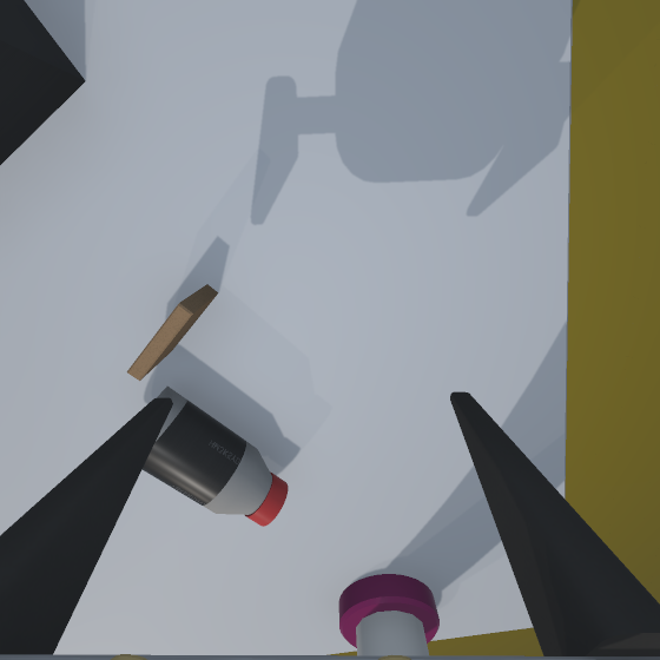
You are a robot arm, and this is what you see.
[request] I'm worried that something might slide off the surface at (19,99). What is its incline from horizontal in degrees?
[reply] 90°.
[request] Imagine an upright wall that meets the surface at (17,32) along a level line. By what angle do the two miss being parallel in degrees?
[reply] 0°.
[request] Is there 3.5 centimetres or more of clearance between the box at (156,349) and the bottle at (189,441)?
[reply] No.
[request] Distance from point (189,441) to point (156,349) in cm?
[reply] 5.9 centimetres.
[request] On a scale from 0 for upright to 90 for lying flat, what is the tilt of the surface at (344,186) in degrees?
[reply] 90°.
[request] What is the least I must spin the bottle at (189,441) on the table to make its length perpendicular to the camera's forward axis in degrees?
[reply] 44°.
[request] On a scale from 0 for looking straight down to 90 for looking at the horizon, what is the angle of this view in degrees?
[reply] 23°.
